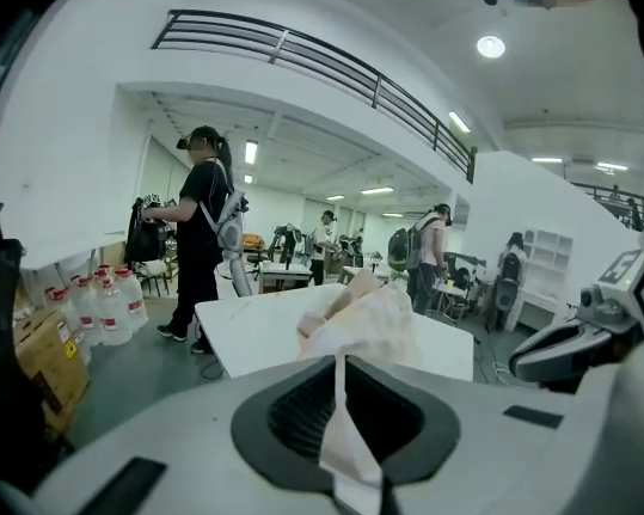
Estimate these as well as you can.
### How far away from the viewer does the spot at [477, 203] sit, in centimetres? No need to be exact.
311

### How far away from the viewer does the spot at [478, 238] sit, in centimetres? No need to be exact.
303

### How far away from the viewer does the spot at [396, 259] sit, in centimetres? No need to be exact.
165

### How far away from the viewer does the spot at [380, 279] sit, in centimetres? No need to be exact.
274

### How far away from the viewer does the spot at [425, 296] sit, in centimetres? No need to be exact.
157

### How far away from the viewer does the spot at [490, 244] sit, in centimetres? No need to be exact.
277

